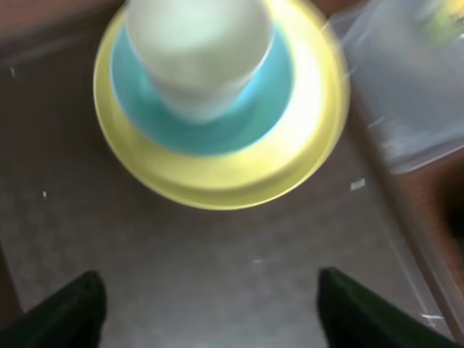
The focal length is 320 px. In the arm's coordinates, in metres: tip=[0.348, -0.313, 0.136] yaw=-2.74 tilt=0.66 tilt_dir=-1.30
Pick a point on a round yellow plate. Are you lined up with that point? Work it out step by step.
Round yellow plate: pixel (236, 180)
Spot straight below the gripper: (186, 256)
Offset right in the image ≈ 0.034 m
Offset up in the image ≈ 0.055 m
Image right, in the arm's axes = (cos(yaw), sin(yaw)) = (cos(-2.74), sin(-2.74)) = (-0.920, -0.391)
Image up, in the arm's axes = (-sin(yaw), cos(yaw)) = (0.391, -0.920)
Move = offset right × image right + offset up × image up = 0.034 × (-0.920, -0.391) + 0.055 × (0.391, -0.920) = (-0.010, -0.064) m
Goal = tip + move = (0.348, -0.313) + (-0.010, -0.064) = (0.338, -0.377) m
Distance to move = √((-0.010)² + (-0.064)²) = 0.065 m
Lined up (within 0.02 m)? 0.065 ≥ 0.02, so no
